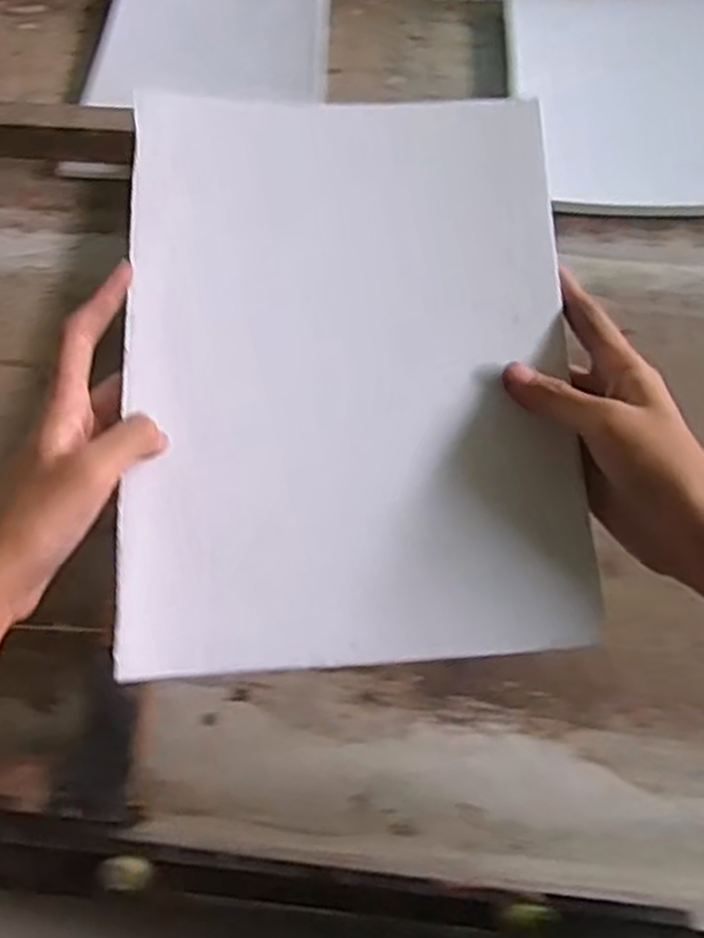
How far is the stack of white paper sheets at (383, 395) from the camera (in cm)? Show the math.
Edge pixels: (356, 104), (356, 667)
True span ≈ 26.2 cm
Span in the image = 667 − 104 = 563 px
Focal length ≈ 830 px
Depth = focal length × true span / span in the image = 830 × 26.2 / 563 = 38.6 cm
